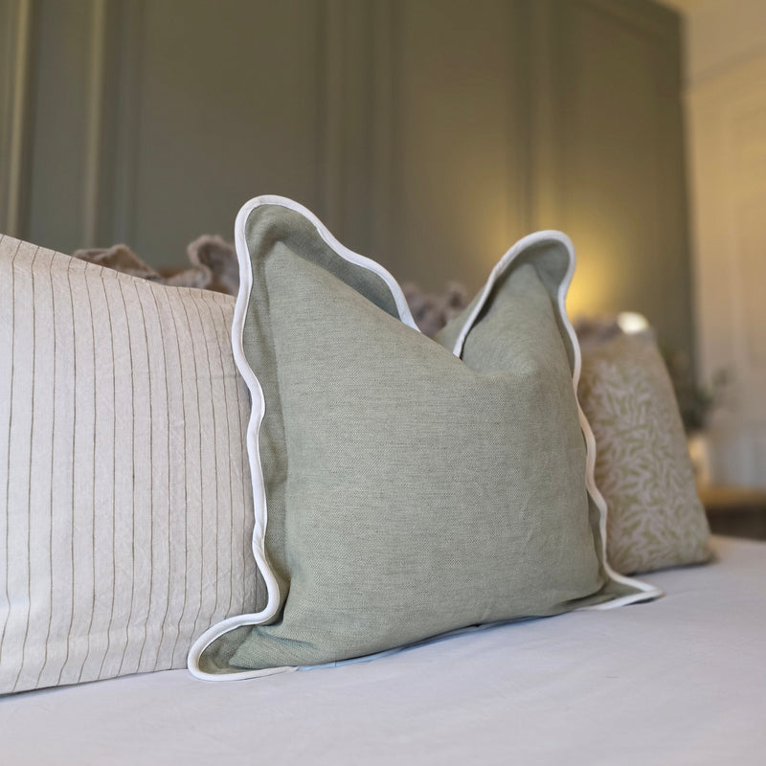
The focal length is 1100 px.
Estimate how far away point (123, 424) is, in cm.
121.0
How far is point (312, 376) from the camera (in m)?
1.259
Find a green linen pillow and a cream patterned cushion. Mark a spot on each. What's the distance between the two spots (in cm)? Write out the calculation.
Green linen pillow: pixel (403, 454), depth ≈ 121.6 cm
Cream patterned cushion: pixel (641, 457), depth ≈ 158.9 cm
Offset in the image plane ≈ 35.2 cm
Depth offset = 158.9 - 121.6 = 37.3 cm
Distance = sqrt(offset in the image plane^2 + depth offset^2) = sqrt(35.2^2 + 37.3^2) = 51.3 cm
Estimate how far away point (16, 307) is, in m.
1.190
